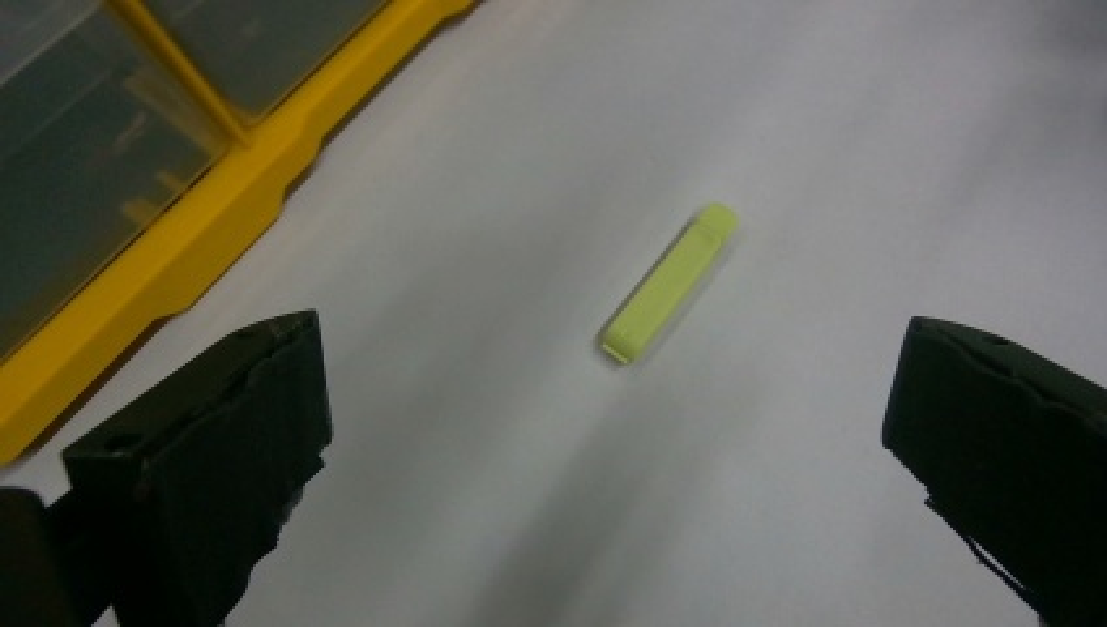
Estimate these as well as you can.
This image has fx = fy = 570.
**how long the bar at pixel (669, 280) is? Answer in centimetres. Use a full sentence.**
Taking its longest dimension, the bar at pixel (669, 280) measures about 6.9 centimetres.

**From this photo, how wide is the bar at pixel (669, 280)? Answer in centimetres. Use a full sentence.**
Edge to edge, the bar at pixel (669, 280) spans 1.4 centimetres.

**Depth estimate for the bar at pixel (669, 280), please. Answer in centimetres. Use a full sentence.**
The camera is separated from the bar at pixel (669, 280) by 19.6 centimetres.

